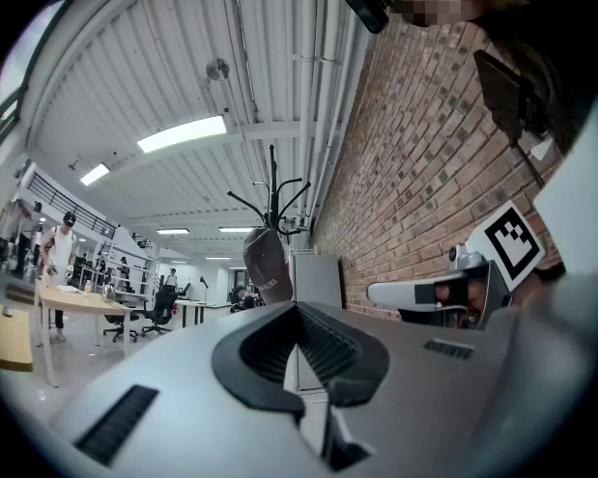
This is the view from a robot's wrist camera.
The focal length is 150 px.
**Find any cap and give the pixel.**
(267,268)

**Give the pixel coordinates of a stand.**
(272,196)

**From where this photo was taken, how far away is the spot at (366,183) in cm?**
The spot at (366,183) sits about 101.8 cm away.

